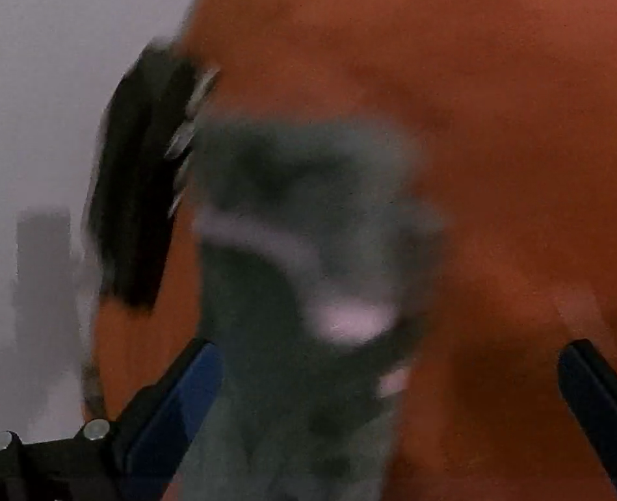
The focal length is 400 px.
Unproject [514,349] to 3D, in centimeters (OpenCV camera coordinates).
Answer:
(7.7, 4.0, 13.6)

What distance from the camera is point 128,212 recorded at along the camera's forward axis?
1.589 feet

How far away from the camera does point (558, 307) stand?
125 mm

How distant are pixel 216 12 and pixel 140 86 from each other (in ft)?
0.502

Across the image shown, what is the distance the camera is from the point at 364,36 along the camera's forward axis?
22.6 centimetres

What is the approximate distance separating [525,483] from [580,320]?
0.228 feet

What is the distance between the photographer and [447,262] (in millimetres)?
164

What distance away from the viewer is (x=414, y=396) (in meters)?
0.167

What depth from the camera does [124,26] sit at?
690 mm

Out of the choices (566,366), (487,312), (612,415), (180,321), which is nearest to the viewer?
(612,415)

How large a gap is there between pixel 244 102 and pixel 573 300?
12.94 inches

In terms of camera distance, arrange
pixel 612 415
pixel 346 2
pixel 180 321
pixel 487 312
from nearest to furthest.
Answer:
pixel 612 415
pixel 487 312
pixel 346 2
pixel 180 321

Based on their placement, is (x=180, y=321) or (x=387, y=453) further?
(x=180, y=321)

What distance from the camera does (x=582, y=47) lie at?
125 mm

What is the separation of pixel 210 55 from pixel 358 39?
322 mm

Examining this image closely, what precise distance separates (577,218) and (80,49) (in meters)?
0.905

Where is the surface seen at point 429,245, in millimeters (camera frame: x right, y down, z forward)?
(53, -2, 171)

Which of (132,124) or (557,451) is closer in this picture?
(557,451)

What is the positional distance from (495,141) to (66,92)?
0.877 metres

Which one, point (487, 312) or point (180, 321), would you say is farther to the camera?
point (180, 321)

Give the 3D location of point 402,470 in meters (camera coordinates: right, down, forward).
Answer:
(0.039, 0.105, 0.167)

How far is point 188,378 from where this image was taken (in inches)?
3.96

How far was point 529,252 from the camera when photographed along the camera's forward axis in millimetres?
137
